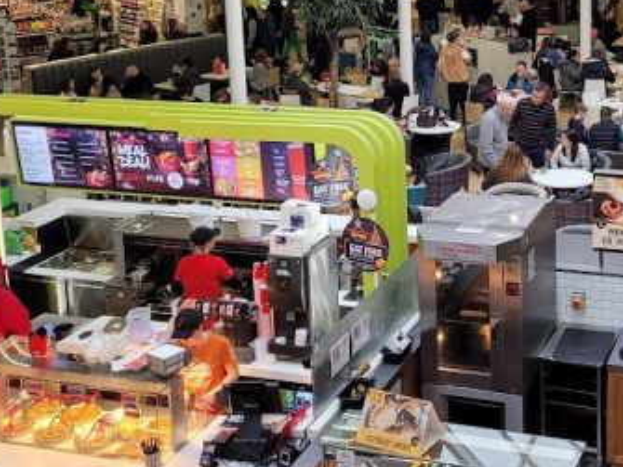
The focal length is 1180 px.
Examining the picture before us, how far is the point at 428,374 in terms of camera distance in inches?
289

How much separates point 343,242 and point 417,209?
2376 millimetres

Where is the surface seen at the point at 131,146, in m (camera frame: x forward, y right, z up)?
(9.05, -1.35, 0.67)

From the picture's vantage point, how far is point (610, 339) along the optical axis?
7.56 m

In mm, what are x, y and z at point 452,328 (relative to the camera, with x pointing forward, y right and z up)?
(7262, 869, -579)

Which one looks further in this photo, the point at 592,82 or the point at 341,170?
the point at 592,82

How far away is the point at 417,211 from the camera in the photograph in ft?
32.6

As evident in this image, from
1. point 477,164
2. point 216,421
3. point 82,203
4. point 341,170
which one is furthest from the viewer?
point 477,164

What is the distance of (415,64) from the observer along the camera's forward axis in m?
17.8

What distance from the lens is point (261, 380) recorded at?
7.17 m

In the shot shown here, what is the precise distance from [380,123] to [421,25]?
15.3 meters

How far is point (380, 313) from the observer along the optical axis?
7.47m

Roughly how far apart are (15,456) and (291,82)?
10856 mm

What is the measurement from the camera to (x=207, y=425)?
6.98m

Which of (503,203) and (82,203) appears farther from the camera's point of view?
(82,203)

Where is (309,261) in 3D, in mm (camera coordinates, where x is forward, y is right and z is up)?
(7279, -5, -165)

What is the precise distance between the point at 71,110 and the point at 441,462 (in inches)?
186

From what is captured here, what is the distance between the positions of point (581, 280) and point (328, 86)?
10125 mm

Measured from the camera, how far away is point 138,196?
30.4 ft

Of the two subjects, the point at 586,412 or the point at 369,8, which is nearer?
the point at 586,412

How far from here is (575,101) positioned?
17.8m

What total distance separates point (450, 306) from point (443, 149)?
7.39 meters

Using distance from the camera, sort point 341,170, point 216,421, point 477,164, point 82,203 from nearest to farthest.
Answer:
1. point 216,421
2. point 341,170
3. point 82,203
4. point 477,164
